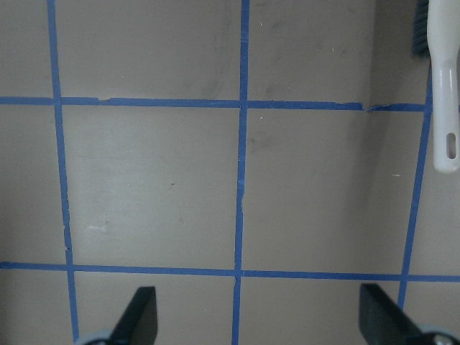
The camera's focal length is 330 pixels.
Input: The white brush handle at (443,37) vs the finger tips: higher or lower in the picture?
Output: higher
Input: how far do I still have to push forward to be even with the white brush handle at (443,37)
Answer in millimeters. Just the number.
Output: 214
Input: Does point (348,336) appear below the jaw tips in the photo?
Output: yes
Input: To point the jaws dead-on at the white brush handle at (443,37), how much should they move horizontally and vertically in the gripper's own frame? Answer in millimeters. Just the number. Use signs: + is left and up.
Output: [-216, 185]
